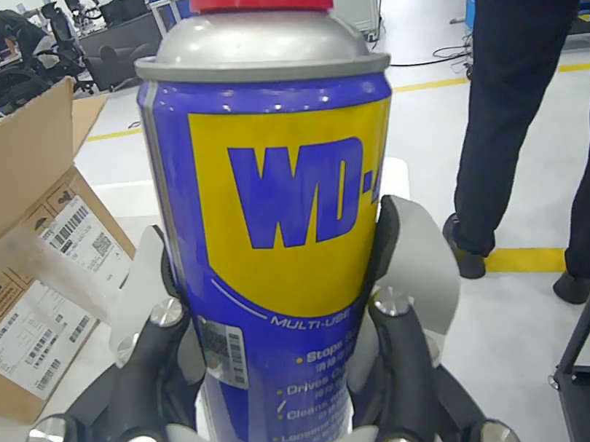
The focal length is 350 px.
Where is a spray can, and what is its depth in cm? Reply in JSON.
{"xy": [264, 101], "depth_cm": 6.8}
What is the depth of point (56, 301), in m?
0.37
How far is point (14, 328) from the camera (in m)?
0.32
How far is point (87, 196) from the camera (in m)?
0.41
